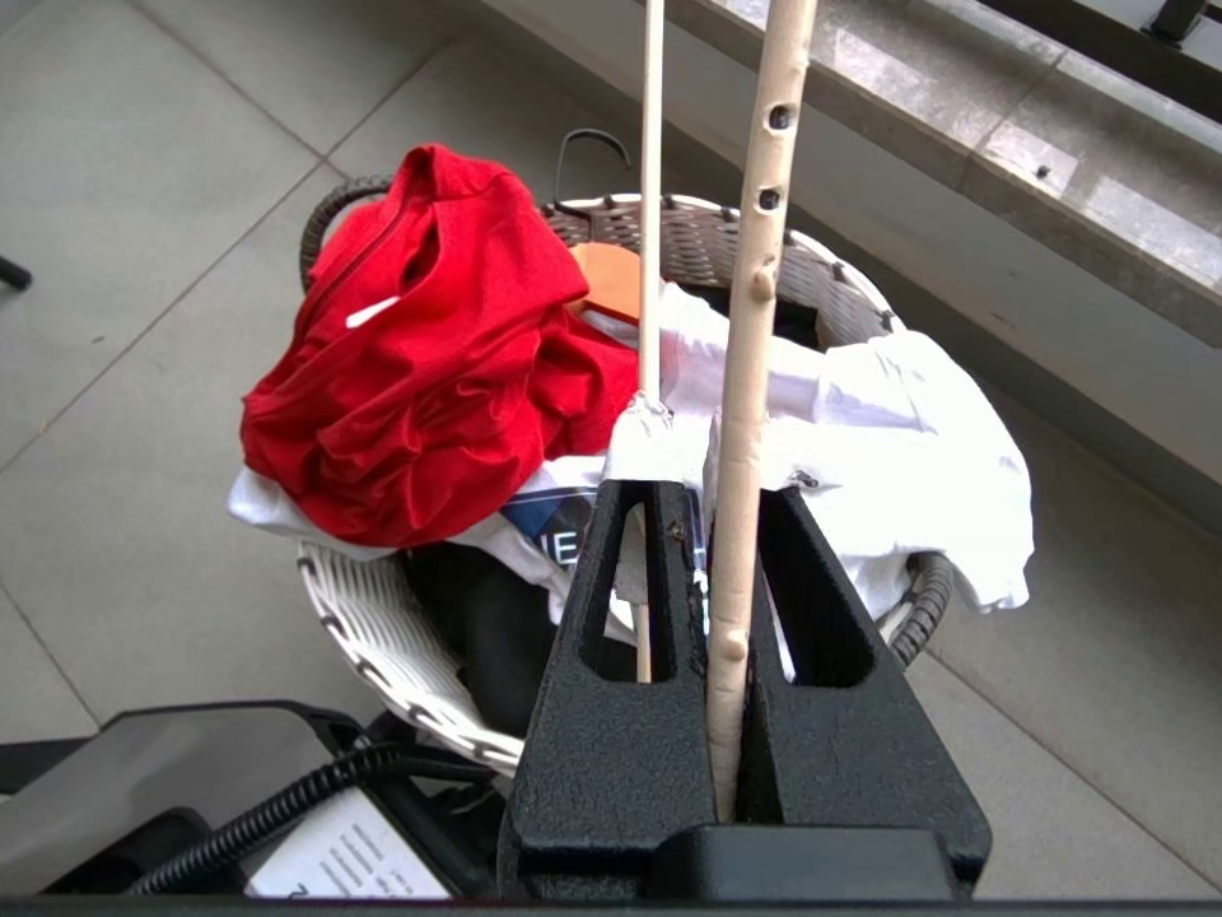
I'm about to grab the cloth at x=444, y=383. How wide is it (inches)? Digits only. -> 8.1
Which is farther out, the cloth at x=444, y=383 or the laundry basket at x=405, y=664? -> laundry basket
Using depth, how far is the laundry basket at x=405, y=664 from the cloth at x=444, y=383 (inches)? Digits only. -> 7.3
